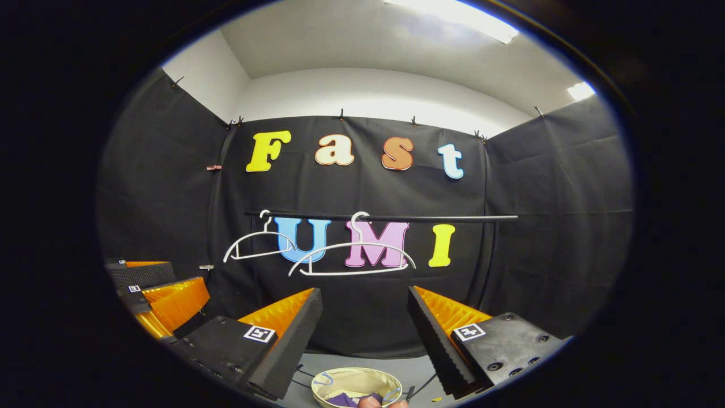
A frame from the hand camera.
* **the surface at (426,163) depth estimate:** 1050 millimetres
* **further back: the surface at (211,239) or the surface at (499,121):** The surface at (499,121)
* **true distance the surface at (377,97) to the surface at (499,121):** 1443 millimetres
